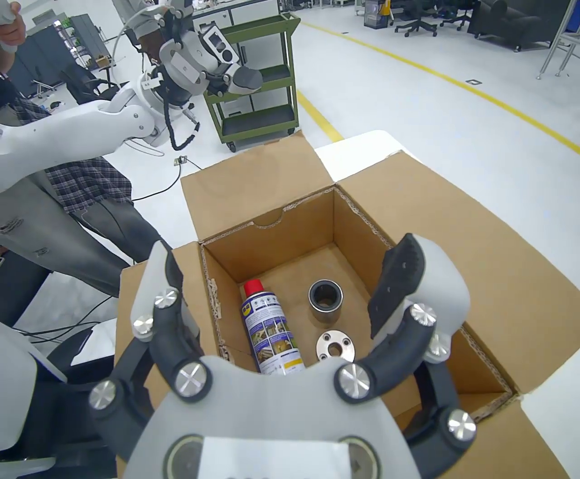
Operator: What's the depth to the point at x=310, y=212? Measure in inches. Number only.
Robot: 14.2
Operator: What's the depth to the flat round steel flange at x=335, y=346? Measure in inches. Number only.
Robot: 13.0
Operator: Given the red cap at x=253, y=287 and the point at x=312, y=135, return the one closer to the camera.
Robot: red cap at x=253, y=287
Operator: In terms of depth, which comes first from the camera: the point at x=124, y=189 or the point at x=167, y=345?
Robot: point at x=167, y=345
